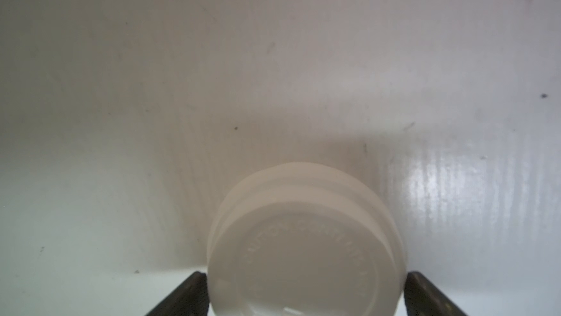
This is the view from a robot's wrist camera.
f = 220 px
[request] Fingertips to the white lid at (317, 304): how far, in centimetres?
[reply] 1.7 cm.
